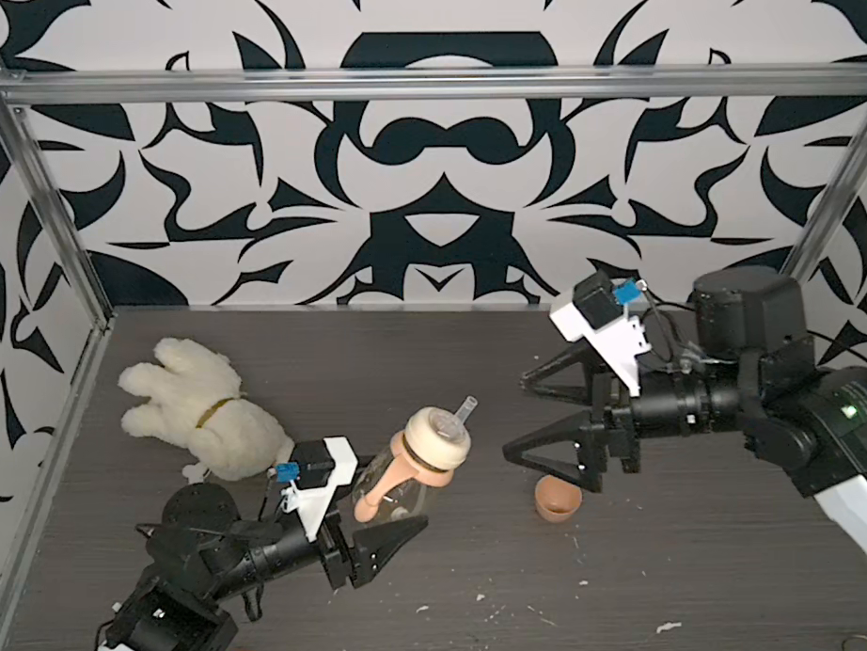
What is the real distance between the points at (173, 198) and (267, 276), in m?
0.198
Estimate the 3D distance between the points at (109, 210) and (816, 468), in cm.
103.7
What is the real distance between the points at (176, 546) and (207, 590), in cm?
5.4
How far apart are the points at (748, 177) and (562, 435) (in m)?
0.768
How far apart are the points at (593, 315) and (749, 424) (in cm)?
13.1
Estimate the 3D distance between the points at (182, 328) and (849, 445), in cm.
106.4
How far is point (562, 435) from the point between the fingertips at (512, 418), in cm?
8.1
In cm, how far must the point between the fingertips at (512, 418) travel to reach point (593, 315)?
12.2
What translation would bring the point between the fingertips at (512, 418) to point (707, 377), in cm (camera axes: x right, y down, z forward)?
13.9, -3.4, -6.5
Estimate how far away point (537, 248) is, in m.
1.187
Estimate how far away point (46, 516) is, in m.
1.020
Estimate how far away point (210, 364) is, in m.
1.052
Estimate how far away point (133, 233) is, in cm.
115.1
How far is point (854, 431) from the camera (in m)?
0.449
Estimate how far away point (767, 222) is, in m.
1.143
